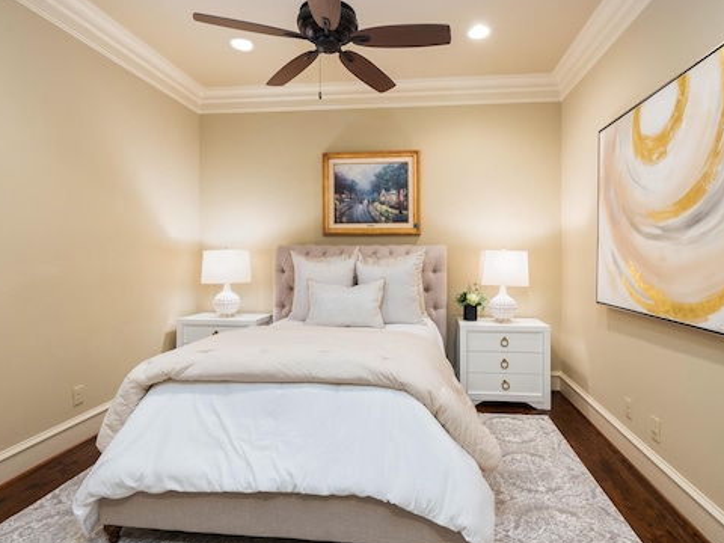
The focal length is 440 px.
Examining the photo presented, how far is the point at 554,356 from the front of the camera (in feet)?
13.1

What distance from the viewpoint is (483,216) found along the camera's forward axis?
3.99m

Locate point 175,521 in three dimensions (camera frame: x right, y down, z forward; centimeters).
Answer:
(-76, 101, 178)

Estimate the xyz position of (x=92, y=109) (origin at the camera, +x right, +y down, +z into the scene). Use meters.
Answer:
(-1.81, -1.09, 2.83)

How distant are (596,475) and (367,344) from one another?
1.47 m

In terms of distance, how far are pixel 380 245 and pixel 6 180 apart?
2776 mm

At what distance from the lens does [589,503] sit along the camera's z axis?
7.19ft

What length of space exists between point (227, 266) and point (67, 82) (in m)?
1.75

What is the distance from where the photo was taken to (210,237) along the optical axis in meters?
4.26

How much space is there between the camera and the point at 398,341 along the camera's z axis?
2.37 meters

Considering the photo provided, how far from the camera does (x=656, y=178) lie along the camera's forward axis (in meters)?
2.24

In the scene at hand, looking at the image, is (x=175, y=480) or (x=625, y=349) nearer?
(x=175, y=480)

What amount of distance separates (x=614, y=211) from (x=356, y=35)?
6.00 ft

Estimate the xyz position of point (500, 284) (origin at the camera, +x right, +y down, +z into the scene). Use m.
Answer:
(1.10, 0.10, 3.62)

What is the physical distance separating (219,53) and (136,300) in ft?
6.63

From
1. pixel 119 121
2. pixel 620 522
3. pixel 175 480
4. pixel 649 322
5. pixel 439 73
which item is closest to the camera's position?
pixel 175 480

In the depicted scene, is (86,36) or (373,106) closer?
(86,36)

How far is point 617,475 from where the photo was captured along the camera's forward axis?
2.48 m

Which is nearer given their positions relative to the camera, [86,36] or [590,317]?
[86,36]

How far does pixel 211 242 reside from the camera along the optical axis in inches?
168

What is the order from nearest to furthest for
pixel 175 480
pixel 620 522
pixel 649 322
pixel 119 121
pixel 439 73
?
pixel 175 480 < pixel 620 522 < pixel 649 322 < pixel 119 121 < pixel 439 73

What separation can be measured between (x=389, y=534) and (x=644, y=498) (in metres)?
1.39

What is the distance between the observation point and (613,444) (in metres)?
2.88
